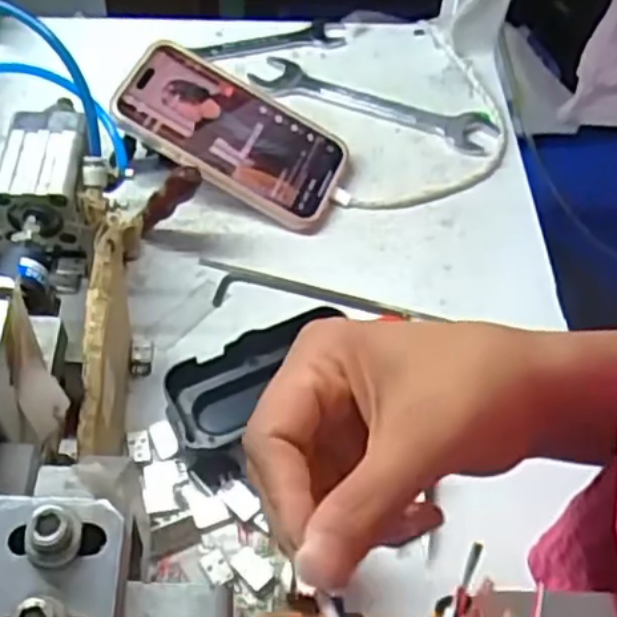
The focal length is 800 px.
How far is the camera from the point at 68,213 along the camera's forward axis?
0.394 meters

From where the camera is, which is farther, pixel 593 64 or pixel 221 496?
pixel 593 64

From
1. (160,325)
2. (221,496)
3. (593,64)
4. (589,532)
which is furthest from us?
(593,64)

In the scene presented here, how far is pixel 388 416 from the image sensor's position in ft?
0.833

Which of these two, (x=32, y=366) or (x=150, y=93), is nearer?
(x=32, y=366)

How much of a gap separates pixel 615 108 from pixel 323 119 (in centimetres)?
58.7

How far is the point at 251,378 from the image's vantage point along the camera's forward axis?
1.464 feet

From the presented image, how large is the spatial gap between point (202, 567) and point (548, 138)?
0.816 m

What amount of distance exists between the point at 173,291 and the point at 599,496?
0.264 metres

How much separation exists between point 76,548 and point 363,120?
45.1cm

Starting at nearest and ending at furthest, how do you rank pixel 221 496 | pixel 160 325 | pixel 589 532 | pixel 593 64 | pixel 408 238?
pixel 589 532
pixel 221 496
pixel 160 325
pixel 408 238
pixel 593 64

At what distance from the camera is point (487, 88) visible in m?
0.596

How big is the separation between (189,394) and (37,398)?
162 millimetres

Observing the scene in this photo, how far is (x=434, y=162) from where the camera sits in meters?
0.553

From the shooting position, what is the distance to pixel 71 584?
18.0 centimetres

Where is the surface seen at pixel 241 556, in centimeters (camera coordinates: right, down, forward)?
(-3.3, 11.7, 39.4)

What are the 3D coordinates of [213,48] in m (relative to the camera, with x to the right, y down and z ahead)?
(-0.074, -0.203, 0.610)

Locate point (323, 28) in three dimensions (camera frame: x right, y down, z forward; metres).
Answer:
(0.012, -0.223, 0.628)

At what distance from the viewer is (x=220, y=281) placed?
0.486 meters

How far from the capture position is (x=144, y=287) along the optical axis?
0.481 m

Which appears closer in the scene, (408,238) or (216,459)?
(216,459)

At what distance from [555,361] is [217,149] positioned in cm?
28.6

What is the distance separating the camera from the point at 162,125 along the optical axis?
1.612 feet
